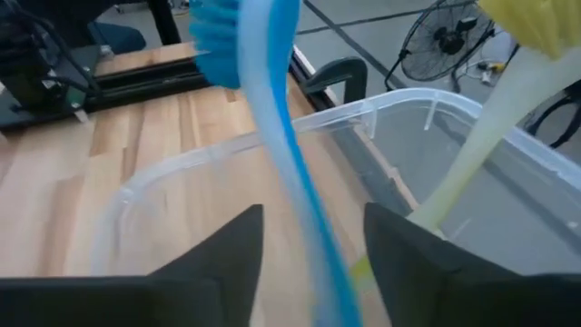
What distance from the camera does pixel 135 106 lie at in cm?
43.0

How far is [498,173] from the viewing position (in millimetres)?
144

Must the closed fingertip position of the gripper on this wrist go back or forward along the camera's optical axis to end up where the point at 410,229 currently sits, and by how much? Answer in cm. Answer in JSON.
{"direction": "back", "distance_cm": 2.8}

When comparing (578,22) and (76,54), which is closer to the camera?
(578,22)

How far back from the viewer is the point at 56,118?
0.40 metres

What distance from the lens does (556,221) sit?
0.13m

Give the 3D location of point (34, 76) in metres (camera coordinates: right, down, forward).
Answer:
(-0.333, -0.116, 0.382)

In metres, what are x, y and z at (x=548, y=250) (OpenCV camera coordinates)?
(0.121, 0.039, 0.135)

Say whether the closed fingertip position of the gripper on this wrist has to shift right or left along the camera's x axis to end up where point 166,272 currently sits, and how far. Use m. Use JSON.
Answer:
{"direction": "left", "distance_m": 0.034}

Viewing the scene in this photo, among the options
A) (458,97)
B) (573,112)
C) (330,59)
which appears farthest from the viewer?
(330,59)

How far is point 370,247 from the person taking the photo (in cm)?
9.8

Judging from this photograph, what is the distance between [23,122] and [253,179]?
333 millimetres

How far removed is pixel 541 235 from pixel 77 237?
0.36m

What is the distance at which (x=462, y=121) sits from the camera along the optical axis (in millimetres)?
154

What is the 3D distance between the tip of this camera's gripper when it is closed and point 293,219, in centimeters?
17.7

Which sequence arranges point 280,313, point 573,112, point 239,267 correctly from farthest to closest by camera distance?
point 573,112, point 280,313, point 239,267

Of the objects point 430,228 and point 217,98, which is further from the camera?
point 217,98

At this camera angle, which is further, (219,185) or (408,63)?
(408,63)

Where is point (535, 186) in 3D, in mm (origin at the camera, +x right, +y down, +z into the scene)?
(111, 10, 131)

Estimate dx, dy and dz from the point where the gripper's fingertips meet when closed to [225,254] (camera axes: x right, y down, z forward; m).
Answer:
(-0.025, 0.002, -0.043)

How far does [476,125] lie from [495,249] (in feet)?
0.25

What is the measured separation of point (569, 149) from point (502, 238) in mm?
1865

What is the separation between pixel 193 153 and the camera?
138mm

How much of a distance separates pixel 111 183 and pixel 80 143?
101 millimetres

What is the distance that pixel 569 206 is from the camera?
0.12m

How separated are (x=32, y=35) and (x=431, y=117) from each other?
46.2 centimetres

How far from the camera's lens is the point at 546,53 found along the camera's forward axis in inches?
4.09
